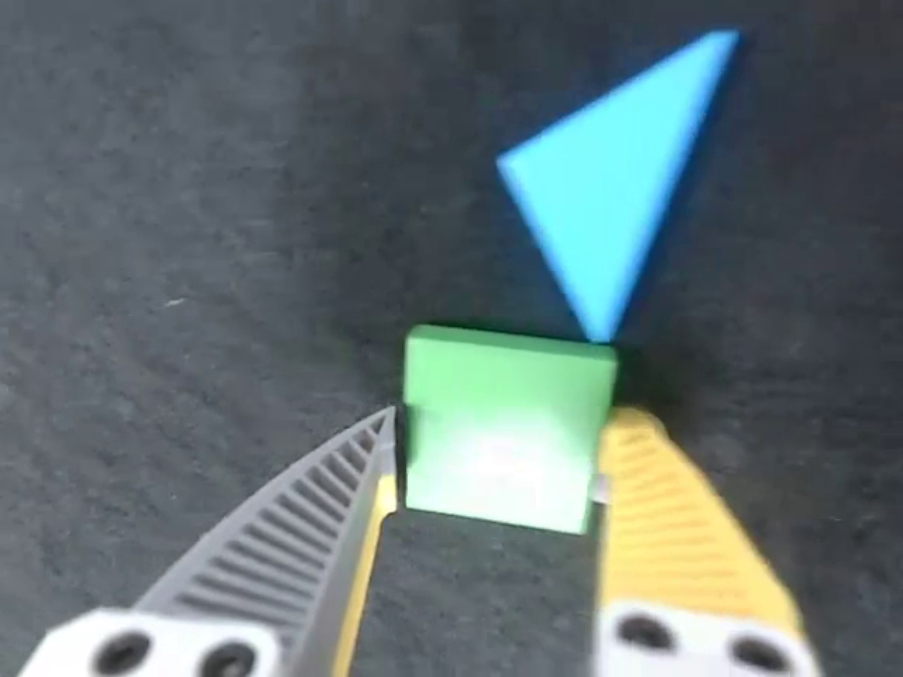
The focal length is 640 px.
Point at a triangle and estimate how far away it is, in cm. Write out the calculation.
Pixel: (621, 185)
Endpoints: (539, 133), (675, 191)
Size in the image = √((675 − 539)² + (191 − 133)²) = 148 px
True size ≈ 2.4 cm
Depth = focal length × true size / size in the image = 640 × 2.4 / 148 = 10.4 cm
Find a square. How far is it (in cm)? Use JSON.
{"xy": [507, 425], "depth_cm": 12.0}
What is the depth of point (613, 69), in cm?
9.8
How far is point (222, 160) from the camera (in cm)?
11.7
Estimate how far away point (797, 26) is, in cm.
8.9
